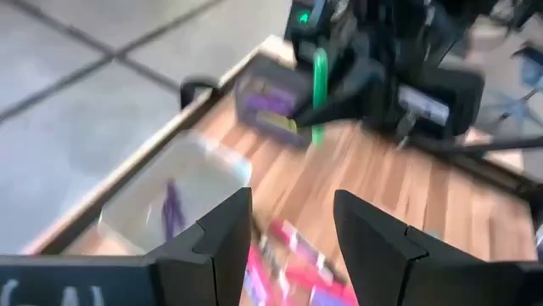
Q1. Which is closer to the end-of-arm tool, the purple marker near (174,208) or the green marker near (320,81)?
A1. The green marker

